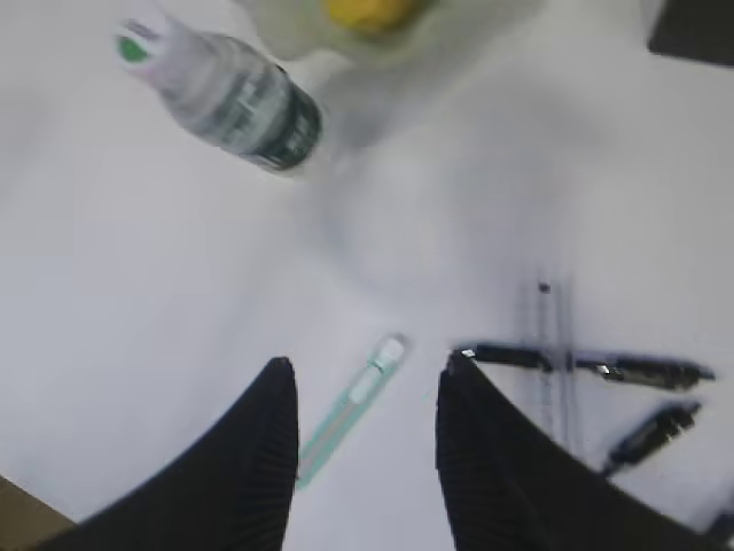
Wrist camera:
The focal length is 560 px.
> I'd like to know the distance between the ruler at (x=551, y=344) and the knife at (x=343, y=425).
5.8 in
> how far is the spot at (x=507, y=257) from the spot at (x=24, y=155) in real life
16.6 in
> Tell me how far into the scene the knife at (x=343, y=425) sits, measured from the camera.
15.2 in
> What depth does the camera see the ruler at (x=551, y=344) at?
13.8 in
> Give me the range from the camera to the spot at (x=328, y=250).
15.8 in
